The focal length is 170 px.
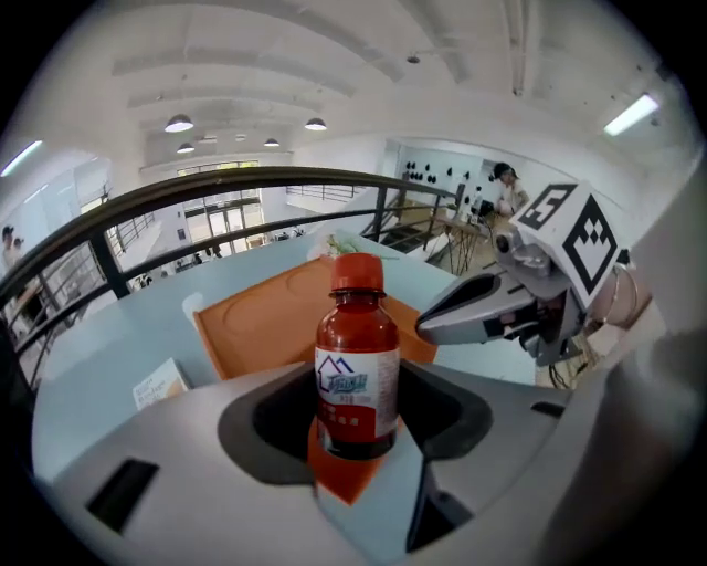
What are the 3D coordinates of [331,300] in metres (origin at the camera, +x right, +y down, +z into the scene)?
(-0.031, 0.023, 0.238)

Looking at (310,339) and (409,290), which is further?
(409,290)

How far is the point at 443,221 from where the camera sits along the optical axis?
170.0 cm

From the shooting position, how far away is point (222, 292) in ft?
1.03

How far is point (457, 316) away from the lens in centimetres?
12.4

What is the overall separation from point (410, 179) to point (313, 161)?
3507 millimetres

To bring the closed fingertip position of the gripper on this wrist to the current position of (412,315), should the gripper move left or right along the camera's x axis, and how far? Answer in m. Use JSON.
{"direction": "right", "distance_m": 0.085}

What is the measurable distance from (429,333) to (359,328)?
3.71 inches

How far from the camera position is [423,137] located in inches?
123.77

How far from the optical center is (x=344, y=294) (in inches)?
3.40

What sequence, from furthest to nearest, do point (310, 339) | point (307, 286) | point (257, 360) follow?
point (307, 286), point (310, 339), point (257, 360)

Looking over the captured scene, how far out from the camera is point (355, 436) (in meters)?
0.06

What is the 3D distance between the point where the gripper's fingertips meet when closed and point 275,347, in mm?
108

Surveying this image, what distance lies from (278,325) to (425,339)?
16.2 cm

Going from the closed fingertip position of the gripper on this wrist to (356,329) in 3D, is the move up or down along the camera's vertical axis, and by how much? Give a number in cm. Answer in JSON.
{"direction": "up", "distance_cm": 3.3}

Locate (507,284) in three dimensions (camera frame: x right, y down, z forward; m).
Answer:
(0.132, 0.000, 0.114)

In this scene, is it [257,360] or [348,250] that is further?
[348,250]

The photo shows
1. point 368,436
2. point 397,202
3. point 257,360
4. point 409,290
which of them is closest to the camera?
point 368,436

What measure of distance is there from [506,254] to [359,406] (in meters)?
0.17

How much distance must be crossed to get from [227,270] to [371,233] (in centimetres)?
102.6

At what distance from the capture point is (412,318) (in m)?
0.25

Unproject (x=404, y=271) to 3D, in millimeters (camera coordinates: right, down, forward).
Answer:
(150, -38, 476)

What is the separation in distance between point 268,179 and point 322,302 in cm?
52.3

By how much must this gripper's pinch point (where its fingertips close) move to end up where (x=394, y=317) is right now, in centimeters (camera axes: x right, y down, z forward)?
(6.2, 0.4, 16.6)

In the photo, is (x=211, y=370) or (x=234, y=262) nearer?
(x=211, y=370)

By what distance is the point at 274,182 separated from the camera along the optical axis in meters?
0.51

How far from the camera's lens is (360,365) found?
0.07m
